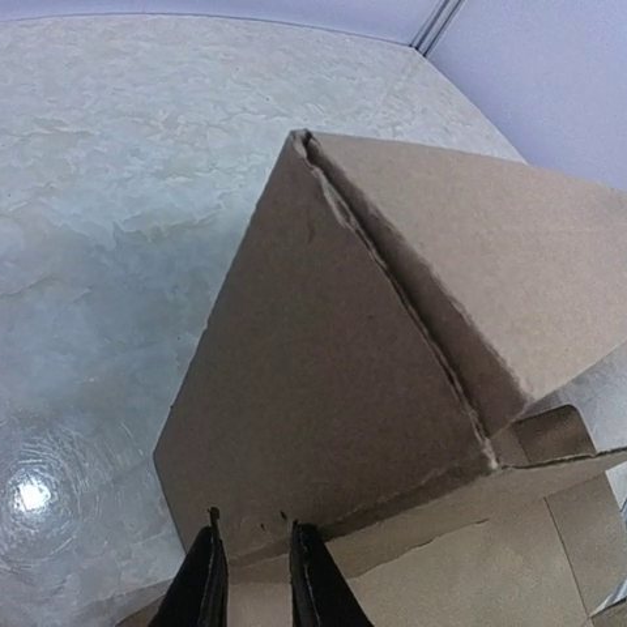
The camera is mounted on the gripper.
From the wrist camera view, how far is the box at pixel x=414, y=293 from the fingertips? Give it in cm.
6.6 cm

